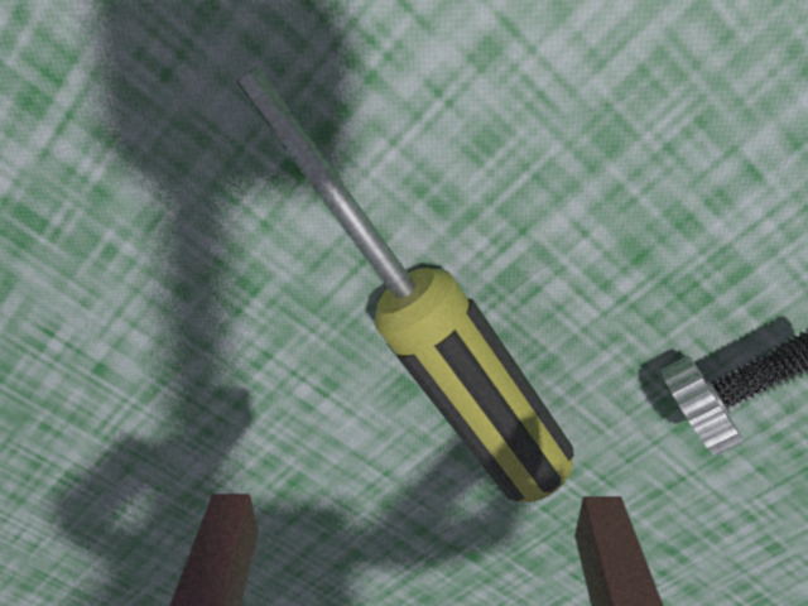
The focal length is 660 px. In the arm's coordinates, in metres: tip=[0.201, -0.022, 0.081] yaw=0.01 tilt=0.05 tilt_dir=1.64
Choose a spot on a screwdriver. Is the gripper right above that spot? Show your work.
Screwdriver: pixel (438, 335)
Spot straight below the gripper: (416, 379)
Offset right in the image: about 0.005 m
Offset up in the image: about 0.019 m
Image right, in the arm's axes = (cos(yaw), sin(yaw)) = (cos(0.01), sin(0.01)) = (1.000, 0.010)
Image up, in the arm's axes = (-sin(yaw), cos(yaw)) = (-0.010, 1.000)
Move = offset right * image right + offset up * image up = 0.005 * (1.000, 0.010) + 0.019 * (-0.010, 1.000) = (0.005, 0.019) m
Goal = tip + move = (0.201, -0.022) + (0.005, 0.019) = (0.206, -0.003) m
Distance to move = sqrt(0.005^2 + 0.019^2) = 0.01965 m
Lined up (within 0.02 m)? 0.01965 < 0.02, so yes
